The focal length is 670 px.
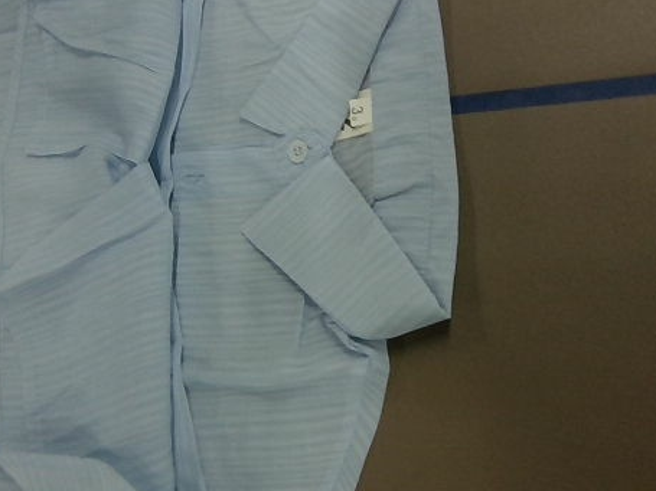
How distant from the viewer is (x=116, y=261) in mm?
387

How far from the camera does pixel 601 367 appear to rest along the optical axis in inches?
11.24

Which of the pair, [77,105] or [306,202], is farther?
[77,105]

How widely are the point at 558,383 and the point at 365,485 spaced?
3.90 inches

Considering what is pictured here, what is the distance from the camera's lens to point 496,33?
330mm

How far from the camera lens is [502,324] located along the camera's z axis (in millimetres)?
304

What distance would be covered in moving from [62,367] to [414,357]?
0.677ft

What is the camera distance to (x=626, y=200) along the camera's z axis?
0.966 ft

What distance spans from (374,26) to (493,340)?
0.574 feet

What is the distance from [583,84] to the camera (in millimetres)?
311

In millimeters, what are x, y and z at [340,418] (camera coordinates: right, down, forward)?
(6, 82, 320)

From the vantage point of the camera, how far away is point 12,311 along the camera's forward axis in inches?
16.15

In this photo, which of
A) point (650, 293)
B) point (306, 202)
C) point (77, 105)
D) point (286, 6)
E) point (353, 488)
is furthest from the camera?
point (77, 105)

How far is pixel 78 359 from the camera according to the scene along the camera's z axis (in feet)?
1.26

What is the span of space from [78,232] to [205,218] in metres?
0.09

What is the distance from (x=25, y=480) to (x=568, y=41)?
1.217 ft

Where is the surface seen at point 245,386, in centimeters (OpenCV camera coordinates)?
(-4.2, 7.2, 34.3)

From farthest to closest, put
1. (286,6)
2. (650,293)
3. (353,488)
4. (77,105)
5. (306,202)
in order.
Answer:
(77,105), (286,6), (306,202), (353,488), (650,293)

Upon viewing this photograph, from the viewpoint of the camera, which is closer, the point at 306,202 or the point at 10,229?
the point at 306,202

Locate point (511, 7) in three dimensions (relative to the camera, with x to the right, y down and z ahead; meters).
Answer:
(0.092, -0.120, 0.330)

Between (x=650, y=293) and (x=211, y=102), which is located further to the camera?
(x=211, y=102)

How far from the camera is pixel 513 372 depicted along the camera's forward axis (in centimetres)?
29.8

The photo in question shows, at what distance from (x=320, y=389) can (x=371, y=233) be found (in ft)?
0.26
